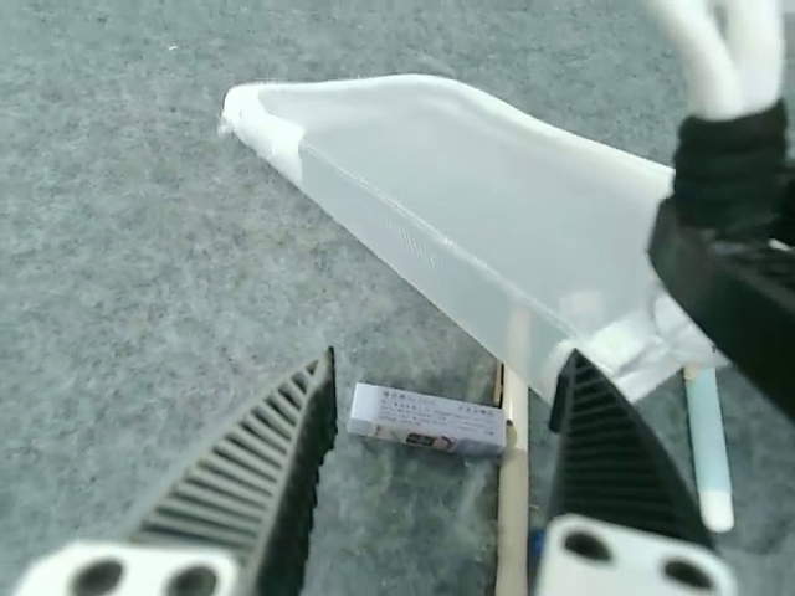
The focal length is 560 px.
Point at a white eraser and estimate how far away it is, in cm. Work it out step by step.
Location: (426, 420)
Edge pixels: (350, 408), (506, 435)
Size in pixels = sqrt((506 - 350)^2 + (435 - 408)^2) = 158 px
Physical size: about 5.8 cm
Depth = focal length * physical size / size in pixels = 560 * 5.8 / 158 = 20.6 cm
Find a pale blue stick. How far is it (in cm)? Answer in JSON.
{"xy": [707, 435], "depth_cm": 22.1}
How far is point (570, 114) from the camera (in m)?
0.30
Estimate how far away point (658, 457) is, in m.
0.10
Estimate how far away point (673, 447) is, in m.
0.22
